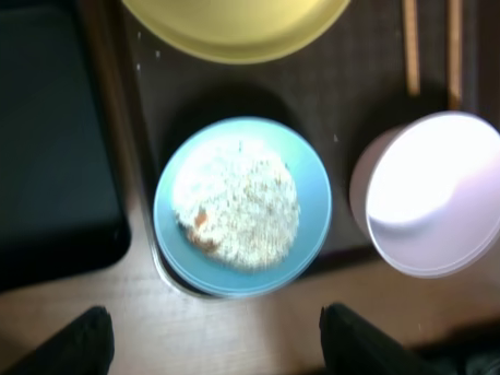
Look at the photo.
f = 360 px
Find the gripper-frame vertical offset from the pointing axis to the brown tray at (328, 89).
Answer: 2.7 centimeters up.
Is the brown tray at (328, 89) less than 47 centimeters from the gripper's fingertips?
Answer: Yes.
